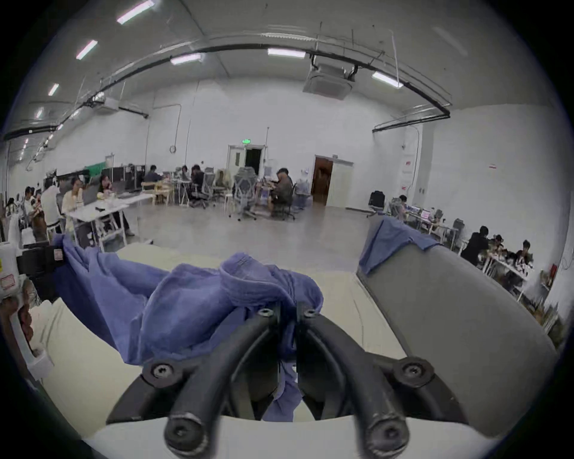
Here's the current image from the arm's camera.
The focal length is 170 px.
**Give me the direct distance from the surface at (373, 122) to the surface at (219, 154).**
22.4 feet.

**Tell me the distance from the viewpoint to the surface at (352, 174).**
22.1 feet.

**What distance separates the surface at (219, 154) from the camera?**
20.6 feet.

**Say the depth of the surface at (217, 171).**
17.7 feet.

**How far apart are the surface at (352, 174) and the surface at (253, 86) in real space, point to point?**
18.6 feet.

**camera to the surface at (253, 86) distance pls**
17.5 feet.

